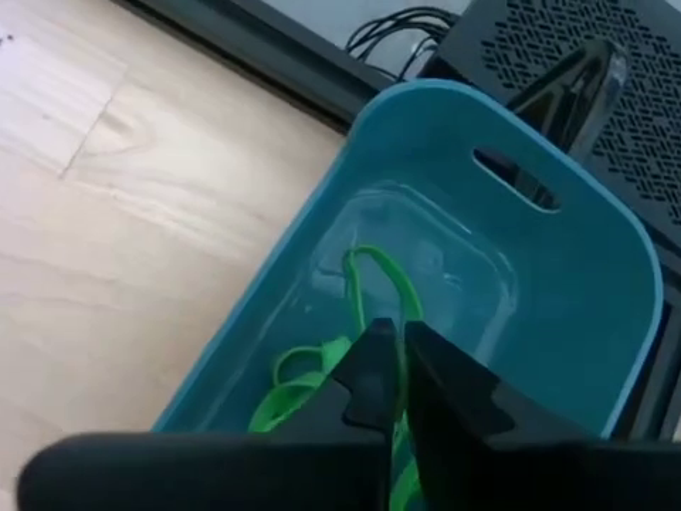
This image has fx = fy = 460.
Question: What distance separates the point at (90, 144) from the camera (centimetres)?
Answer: Around 16.0 cm.

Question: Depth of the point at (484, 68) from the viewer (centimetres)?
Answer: Depth: 50.7 cm.

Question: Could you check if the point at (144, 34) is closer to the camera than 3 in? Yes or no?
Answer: no

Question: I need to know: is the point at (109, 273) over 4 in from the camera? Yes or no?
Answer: yes

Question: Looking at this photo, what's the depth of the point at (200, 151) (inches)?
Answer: Depth: 6.5 in.

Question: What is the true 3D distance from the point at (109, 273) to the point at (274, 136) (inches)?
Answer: The distance is about 2.9 in.

